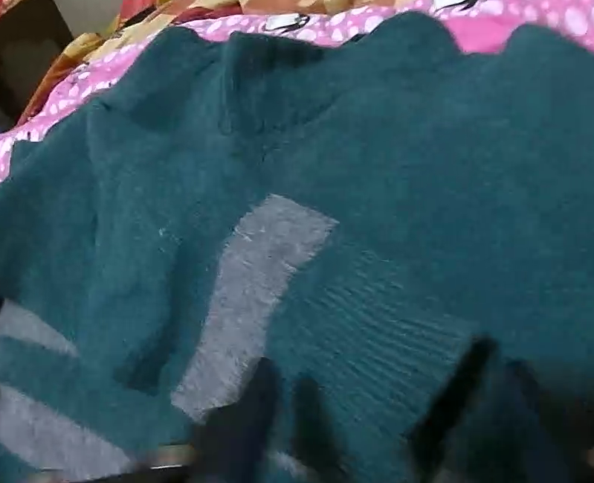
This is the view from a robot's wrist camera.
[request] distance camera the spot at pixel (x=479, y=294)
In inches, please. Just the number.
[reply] 4.9
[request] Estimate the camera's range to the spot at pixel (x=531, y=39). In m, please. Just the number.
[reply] 0.150
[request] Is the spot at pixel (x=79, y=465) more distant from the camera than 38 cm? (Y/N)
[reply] N
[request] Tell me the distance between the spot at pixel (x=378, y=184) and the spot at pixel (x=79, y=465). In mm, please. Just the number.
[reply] 169
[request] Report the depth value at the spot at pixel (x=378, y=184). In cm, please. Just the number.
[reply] 15.2
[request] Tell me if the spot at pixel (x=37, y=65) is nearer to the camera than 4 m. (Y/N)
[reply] Y
